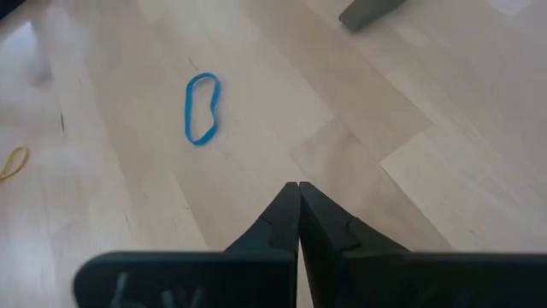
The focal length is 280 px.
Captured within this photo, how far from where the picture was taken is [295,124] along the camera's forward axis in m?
0.225

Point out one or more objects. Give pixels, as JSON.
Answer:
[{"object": "blue band", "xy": [202, 106]}]

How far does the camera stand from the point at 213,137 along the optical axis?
0.245 m

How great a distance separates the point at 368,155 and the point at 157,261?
0.184m

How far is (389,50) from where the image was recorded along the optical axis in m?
0.221

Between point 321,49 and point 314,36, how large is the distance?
0.055 ft

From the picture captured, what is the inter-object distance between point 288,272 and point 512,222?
0.616 feet

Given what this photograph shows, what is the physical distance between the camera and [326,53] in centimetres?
23.8

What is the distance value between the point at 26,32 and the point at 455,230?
58.3 cm

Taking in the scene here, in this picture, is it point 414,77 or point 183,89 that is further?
point 183,89

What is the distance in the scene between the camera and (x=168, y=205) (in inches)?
9.29

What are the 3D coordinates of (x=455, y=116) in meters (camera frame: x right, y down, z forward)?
(0.126, -0.025, 0.189)

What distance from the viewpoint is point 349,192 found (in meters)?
0.194

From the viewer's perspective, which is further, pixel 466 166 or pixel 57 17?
pixel 57 17

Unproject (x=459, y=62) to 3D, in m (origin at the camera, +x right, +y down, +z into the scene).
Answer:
(0.136, -0.066, 0.200)

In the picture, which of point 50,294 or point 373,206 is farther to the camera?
point 50,294

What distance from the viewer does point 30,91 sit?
35.7 cm

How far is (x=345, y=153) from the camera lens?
20.4 cm
